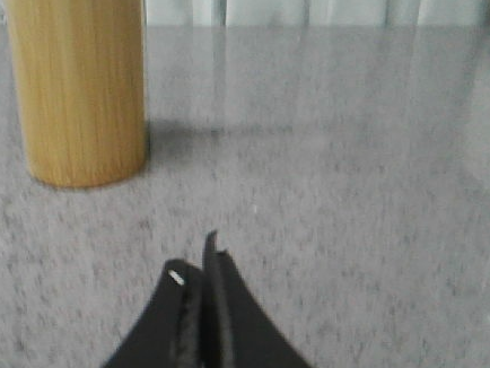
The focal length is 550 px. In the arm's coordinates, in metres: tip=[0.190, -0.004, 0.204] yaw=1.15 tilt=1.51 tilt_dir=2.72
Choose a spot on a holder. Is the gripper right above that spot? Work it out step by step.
Holder: at (75, 70)
Where the gripper would land: below the image
Gap right in the image ≈ -0.070 m
Gap up in the image ≈ 0.215 m
Image right, in the arm's axes = (cos(yaw), sin(yaw)) = (cos(1.15), sin(1.15)) = (0.408, 0.913)
Image up, in the arm's axes = (-sin(yaw), cos(yaw)) = (-0.913, 0.408)
Move = gap right × image right + gap up × image up = -0.070 × (0.408, 0.913) + 0.215 × (-0.913, 0.408) = (-0.225, 0.024) m
Target = tip + move = (0.190, -0.004) + (-0.225, 0.024) = (-0.035, 0.020) m
Distance to move = √((-0.225)² + 0.024²) = 0.226 m
Lined up (within 0.02 m)? 0.226 ≥ 0.02, so no
